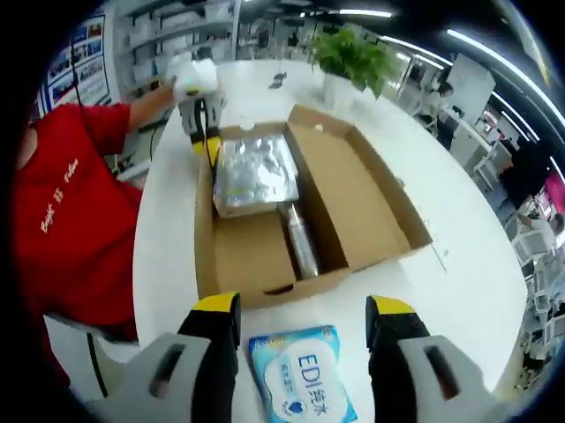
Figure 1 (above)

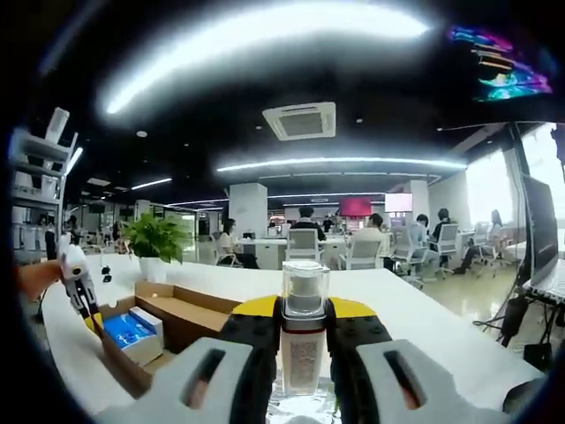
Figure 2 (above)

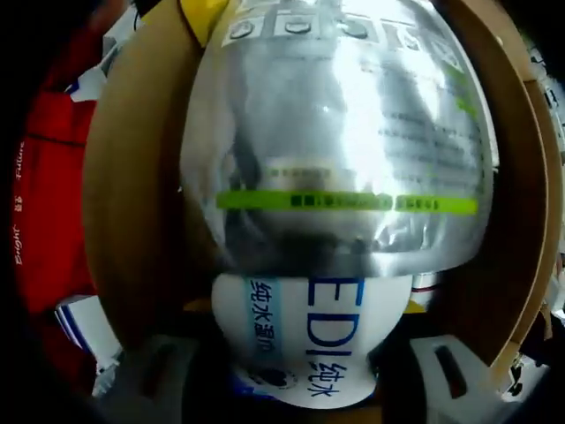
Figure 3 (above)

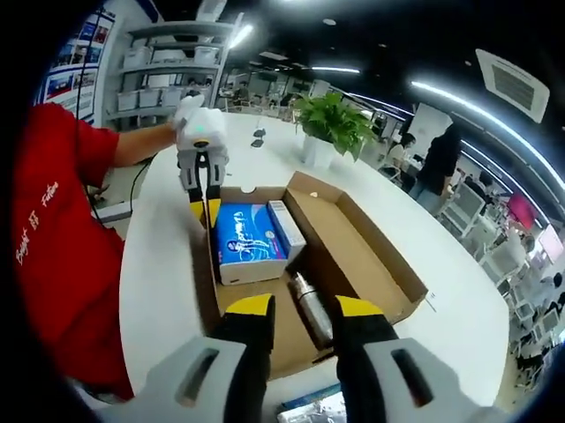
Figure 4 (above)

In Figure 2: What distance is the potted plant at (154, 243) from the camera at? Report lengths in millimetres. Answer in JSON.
{"result_mm": 639}
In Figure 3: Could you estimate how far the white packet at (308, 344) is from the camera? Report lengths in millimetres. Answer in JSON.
{"result_mm": 56}
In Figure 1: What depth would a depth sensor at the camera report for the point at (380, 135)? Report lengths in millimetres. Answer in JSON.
{"result_mm": 582}
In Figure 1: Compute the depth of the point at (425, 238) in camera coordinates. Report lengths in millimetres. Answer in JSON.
{"result_mm": 236}
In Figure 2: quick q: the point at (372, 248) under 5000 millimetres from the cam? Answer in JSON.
{"result": true}
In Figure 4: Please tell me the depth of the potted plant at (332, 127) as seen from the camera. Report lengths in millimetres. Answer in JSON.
{"result_mm": 637}
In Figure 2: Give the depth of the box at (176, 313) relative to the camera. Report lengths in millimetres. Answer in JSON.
{"result_mm": 285}
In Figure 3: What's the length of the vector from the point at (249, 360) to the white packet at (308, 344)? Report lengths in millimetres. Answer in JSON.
{"result_mm": 30}
